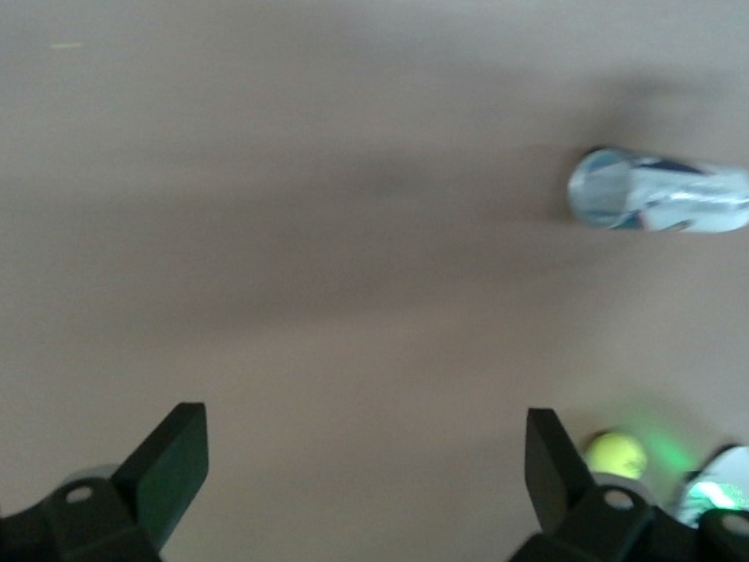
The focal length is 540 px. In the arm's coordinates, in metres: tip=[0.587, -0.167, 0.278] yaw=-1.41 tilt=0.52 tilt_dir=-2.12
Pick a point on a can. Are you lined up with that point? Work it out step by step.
Can: pixel (665, 190)
Where the gripper would land: (235, 181)
Gap right in the image ≈ 0.384 m
Gap up in the image ≈ -0.051 m
Image right, in the arm's axes = (cos(yaw), sin(yaw)) = (cos(-1.41), sin(-1.41)) = (0.160, -0.987)
Image up, in the arm's axes = (-sin(yaw), cos(yaw)) = (0.987, 0.160)
Move = gap right * image right + gap up * image up = 0.384 * (0.160, -0.987) + (-0.051) * (0.987, 0.160) = (0.011, -0.387) m
New position = tip + move = (0.587, -0.167) + (0.011, -0.387) = (0.598, -0.554) m
Distance to move = sqrt(0.011^2 + (-0.387)^2) = 0.387 m
Lined up (within 0.02 m)? 0.387 >= 0.02, so no
